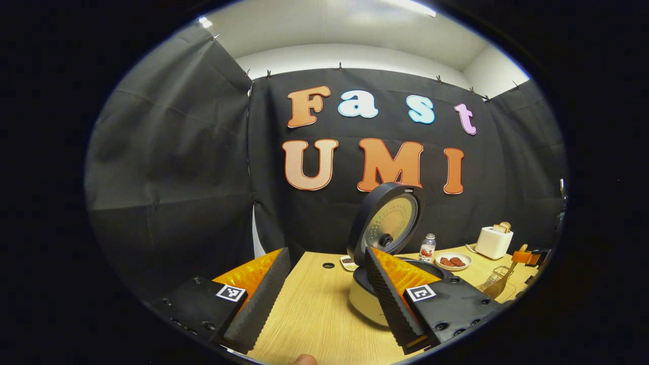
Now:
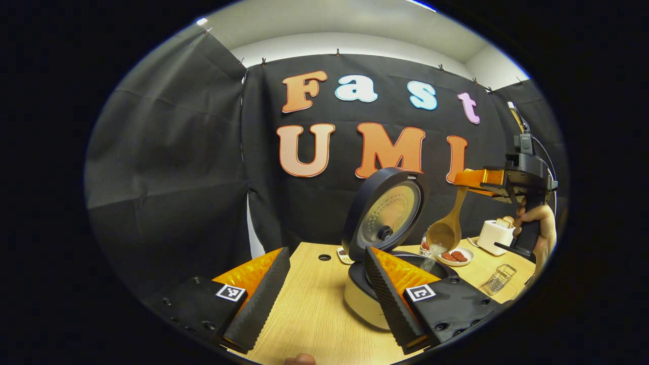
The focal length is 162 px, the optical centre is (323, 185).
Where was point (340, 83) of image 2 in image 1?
[343, 99]
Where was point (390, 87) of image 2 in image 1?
[390, 103]
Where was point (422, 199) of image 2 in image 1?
[418, 210]
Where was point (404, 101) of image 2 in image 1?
[403, 116]
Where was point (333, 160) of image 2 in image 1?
[337, 174]
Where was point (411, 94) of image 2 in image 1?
[410, 108]
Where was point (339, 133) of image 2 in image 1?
[342, 148]
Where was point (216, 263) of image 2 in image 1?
[222, 270]
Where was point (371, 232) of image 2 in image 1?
[373, 239]
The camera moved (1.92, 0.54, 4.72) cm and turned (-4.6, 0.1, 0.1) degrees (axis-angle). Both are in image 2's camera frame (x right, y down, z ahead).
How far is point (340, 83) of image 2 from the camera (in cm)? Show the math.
In image 1: (343, 99)
Lens distortion: too large to triangulate
Depth by eye ≈ 75.6 cm
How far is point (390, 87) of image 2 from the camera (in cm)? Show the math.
In image 1: (390, 103)
Lens distortion: too large to triangulate
Depth by eye ≈ 70.9 cm
